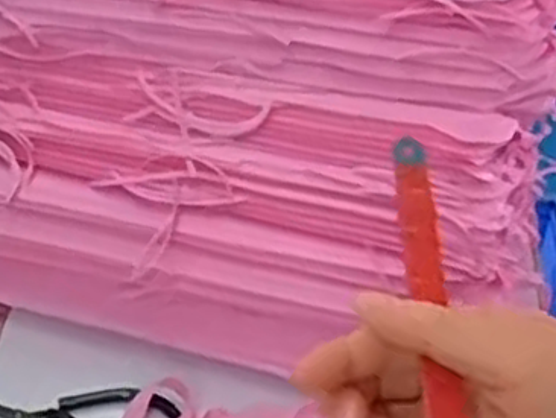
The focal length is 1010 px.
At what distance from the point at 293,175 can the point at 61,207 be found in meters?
0.12

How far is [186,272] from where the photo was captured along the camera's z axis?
20.19 inches

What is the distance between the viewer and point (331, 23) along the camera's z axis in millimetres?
514

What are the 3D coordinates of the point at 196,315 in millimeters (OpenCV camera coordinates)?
(-42, 54, 522)

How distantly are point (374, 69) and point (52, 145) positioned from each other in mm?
175

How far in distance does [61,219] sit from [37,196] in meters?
0.02

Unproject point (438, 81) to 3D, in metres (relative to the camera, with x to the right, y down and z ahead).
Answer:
(0.081, -0.065, 0.511)

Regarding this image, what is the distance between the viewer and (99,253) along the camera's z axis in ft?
1.70

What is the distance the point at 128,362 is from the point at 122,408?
0.03 meters

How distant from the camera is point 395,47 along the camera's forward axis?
511 millimetres

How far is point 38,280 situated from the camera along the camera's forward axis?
0.54 meters

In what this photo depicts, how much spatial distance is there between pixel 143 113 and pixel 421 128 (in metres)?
0.14

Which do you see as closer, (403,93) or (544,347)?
(544,347)

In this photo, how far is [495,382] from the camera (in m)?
0.36

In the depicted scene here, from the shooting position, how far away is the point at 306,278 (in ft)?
1.65

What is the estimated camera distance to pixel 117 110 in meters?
0.53

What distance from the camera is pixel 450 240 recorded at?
0.49 meters

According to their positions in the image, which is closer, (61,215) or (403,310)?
(403,310)

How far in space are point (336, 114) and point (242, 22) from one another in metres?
0.07

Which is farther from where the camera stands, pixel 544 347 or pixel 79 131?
pixel 79 131

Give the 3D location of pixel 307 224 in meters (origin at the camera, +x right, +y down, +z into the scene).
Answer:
(0.015, 0.007, 0.506)
